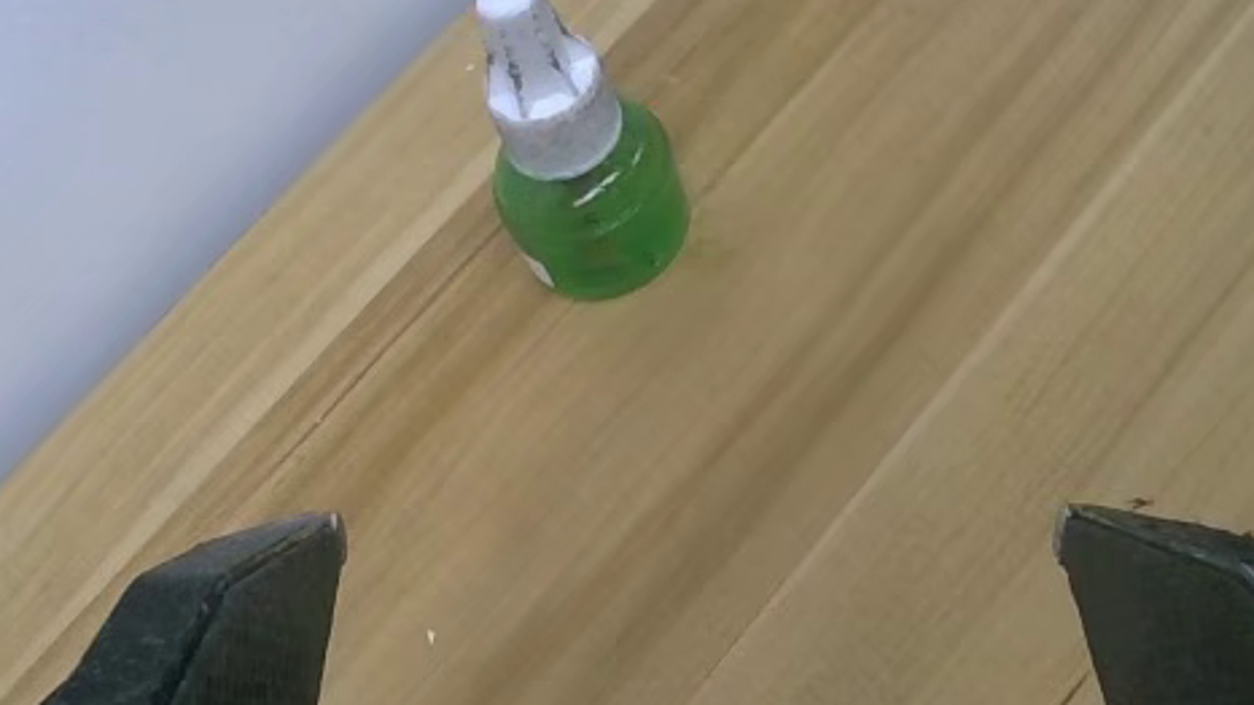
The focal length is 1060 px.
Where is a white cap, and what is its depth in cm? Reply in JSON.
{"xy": [552, 103], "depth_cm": 22.3}
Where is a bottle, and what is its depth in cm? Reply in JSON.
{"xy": [590, 184], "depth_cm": 24.0}
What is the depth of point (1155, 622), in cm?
8.7
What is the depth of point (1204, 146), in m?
0.238
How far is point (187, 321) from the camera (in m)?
0.311
